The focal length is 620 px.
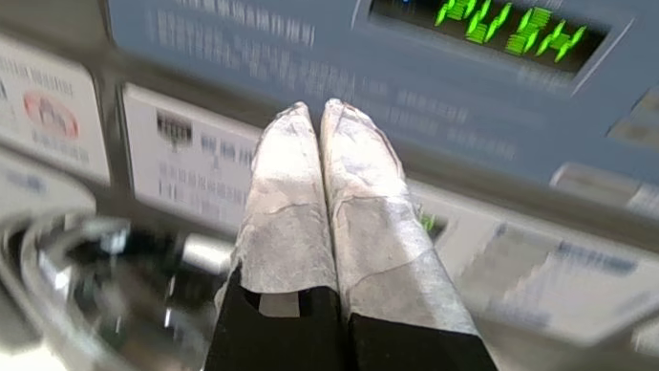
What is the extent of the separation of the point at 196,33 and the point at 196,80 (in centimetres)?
3.0

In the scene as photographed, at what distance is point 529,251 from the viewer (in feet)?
1.01

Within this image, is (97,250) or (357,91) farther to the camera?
(97,250)

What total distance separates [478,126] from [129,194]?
22.7cm

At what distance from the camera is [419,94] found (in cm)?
23.2

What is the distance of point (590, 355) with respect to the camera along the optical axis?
406 mm

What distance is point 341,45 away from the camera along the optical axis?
0.22 meters

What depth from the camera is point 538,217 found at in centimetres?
28.3

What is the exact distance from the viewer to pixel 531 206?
0.28 m

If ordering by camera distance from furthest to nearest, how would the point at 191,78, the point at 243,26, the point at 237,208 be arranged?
1. the point at 237,208
2. the point at 191,78
3. the point at 243,26

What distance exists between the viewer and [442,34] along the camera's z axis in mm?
205

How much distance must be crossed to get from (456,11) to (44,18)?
17.1cm

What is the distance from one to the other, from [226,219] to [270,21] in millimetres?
172

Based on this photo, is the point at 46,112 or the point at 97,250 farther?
the point at 97,250

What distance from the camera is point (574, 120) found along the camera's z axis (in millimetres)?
224

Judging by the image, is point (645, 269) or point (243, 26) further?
point (645, 269)

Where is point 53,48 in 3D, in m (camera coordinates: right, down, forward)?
(-0.125, -0.062, 0.268)

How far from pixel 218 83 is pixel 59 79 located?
0.299ft

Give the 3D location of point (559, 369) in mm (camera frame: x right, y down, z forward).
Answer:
(152, 122, 440)

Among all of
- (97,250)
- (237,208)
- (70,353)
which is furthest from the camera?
(70,353)

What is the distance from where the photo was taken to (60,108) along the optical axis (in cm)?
31.2

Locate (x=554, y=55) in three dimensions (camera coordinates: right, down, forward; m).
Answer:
(0.071, -0.041, 0.202)

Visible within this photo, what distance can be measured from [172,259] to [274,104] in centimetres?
26.6
